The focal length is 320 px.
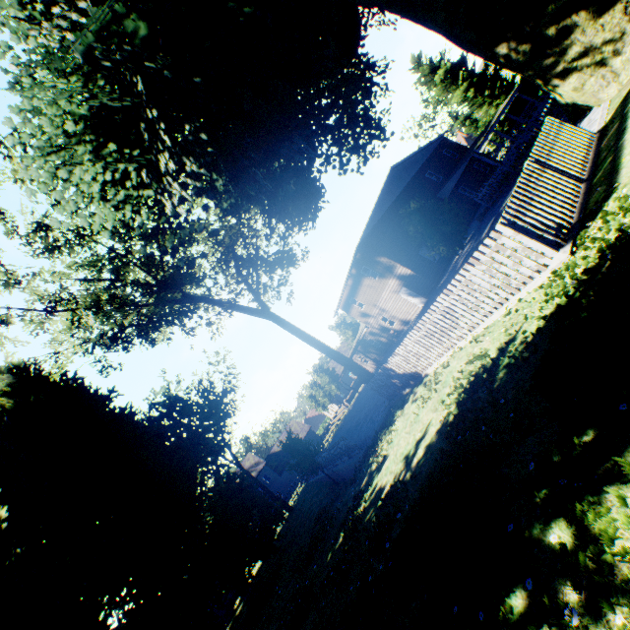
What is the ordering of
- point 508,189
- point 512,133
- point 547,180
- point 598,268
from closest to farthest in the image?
point 598,268
point 547,180
point 508,189
point 512,133

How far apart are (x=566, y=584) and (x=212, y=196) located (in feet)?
44.1

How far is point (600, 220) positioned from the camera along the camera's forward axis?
507 cm

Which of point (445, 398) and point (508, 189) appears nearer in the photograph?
point (445, 398)

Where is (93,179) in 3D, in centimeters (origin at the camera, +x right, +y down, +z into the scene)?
(-803, -489, 1139)

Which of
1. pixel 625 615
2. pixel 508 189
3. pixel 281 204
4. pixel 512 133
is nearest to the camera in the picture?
pixel 625 615

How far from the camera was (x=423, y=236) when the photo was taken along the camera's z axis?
22453 millimetres

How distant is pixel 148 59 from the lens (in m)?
7.56

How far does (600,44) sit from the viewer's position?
8.46 meters

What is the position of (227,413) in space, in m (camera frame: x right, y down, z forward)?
(-10.03, 11.38, 36.25)

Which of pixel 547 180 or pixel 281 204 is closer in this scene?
pixel 547 180

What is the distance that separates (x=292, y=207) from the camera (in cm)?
1689

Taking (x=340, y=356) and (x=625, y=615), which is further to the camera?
(x=340, y=356)

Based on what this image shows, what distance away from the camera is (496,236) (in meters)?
6.05

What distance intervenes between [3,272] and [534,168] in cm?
2570

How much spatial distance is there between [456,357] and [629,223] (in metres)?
4.89

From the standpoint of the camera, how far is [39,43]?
10344 mm

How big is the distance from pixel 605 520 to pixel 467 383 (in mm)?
4392

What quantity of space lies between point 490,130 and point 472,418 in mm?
30588

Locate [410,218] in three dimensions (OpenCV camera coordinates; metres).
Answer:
(6.66, -6.72, 21.84)

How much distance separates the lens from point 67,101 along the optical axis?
888cm

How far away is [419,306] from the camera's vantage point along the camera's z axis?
89.0 ft

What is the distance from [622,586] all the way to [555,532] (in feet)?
2.28
